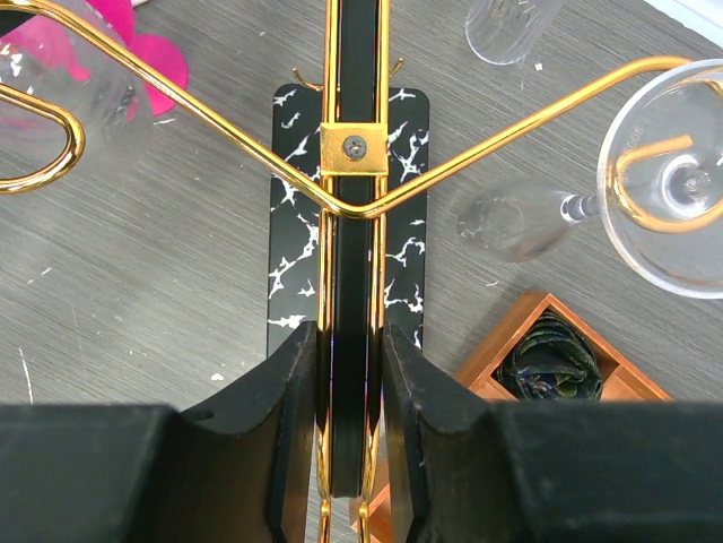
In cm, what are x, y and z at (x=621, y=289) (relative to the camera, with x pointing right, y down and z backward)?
(25.9, 1.2, -42.7)

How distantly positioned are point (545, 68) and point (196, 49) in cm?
32.8

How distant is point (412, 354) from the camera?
10.8cm

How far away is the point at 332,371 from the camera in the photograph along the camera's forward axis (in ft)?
0.442

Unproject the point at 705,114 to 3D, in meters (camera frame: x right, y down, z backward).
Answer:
(0.107, -0.049, -0.134)

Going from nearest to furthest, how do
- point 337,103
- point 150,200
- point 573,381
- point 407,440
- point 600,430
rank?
point 600,430, point 407,440, point 337,103, point 573,381, point 150,200

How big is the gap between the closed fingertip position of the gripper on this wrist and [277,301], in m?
0.254

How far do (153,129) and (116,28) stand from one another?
0.369ft

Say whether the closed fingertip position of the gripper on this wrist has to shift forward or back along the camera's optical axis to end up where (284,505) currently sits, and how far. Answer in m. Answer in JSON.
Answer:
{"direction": "back", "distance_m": 0.074}

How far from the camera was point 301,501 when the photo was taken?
10.0 centimetres

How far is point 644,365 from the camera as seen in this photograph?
430mm

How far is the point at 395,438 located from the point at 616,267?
414 mm

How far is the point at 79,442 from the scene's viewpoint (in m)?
0.032

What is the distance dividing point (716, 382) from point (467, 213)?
301 mm

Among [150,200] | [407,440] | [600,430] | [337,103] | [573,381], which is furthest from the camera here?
[150,200]

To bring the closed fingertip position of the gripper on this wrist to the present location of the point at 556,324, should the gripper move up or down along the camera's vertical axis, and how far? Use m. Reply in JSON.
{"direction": "down", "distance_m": 0.023}

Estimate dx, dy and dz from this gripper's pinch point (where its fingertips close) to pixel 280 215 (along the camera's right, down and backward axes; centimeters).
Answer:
(-6.4, -7.2, -24.3)

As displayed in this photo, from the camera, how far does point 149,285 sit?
1.337 feet

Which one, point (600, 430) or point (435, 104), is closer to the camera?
point (600, 430)

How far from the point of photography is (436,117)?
16.35 inches

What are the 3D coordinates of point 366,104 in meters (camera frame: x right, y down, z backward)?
(0.003, -0.052, -0.133)

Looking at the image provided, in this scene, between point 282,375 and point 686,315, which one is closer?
point 282,375

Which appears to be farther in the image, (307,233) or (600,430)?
(307,233)

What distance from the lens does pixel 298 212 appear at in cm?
39.3

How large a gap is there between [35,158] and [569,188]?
498mm

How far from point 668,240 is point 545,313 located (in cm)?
26.1

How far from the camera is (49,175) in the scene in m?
0.124
